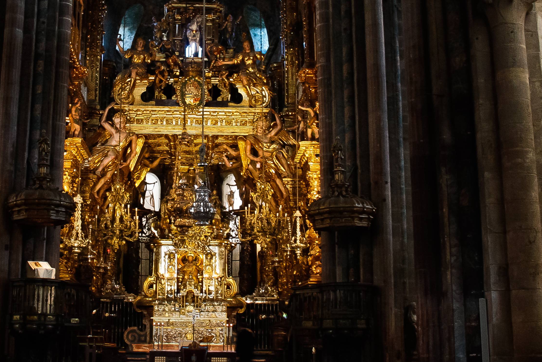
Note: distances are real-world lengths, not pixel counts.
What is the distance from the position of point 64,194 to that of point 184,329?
7647mm

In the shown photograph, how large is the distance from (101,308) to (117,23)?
1269 centimetres

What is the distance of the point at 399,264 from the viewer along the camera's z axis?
14.5 meters

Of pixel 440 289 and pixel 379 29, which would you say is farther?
pixel 379 29

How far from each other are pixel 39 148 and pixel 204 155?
5.22 metres

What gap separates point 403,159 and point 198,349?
5.20 meters

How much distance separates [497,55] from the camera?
9922mm

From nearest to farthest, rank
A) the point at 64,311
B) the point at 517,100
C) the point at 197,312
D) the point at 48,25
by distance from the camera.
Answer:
the point at 517,100, the point at 64,311, the point at 48,25, the point at 197,312

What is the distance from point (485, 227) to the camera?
386 inches

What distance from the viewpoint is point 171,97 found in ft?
81.0

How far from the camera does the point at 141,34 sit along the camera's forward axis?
3093 centimetres

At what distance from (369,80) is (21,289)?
722 cm

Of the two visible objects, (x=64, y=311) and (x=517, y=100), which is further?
(x=64, y=311)

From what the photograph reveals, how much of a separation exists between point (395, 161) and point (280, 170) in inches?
336

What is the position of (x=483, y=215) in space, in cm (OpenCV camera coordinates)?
(239, 38, 985)

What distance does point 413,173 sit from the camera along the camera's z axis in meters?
10.8

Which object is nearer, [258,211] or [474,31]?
[474,31]

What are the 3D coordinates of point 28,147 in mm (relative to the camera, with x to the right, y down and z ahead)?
(-4608, -623, 15679)

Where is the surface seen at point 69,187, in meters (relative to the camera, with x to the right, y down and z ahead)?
(-5.20, 0.18, 21.51)

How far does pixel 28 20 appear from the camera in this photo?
632 inches

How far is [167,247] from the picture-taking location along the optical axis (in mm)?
23392

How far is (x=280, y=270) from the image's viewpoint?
23516 mm

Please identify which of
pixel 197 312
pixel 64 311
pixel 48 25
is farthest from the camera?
pixel 197 312
